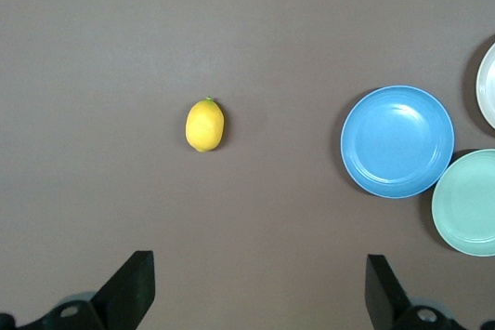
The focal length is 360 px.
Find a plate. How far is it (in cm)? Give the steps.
Location: (397, 138)
Opposite edges: (341, 141), (453, 141)
Size in pixels = 453 − 341 = 112 px
True size ≈ 19.4 cm
Depth = focal length × true size ÷ size in pixels = 360 × 19.4 ÷ 112 = 62.4 cm
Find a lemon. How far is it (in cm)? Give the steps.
Location: (204, 122)
Opposite edges: (204, 99), (204, 151)
Size in pixels = 151 − 99 = 52 px
True size ≈ 8.7 cm
Depth = focal length × true size ÷ size in pixels = 360 × 8.7 ÷ 52 = 60.2 cm
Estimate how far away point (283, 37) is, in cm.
63.0
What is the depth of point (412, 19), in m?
0.626
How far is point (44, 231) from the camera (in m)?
0.669
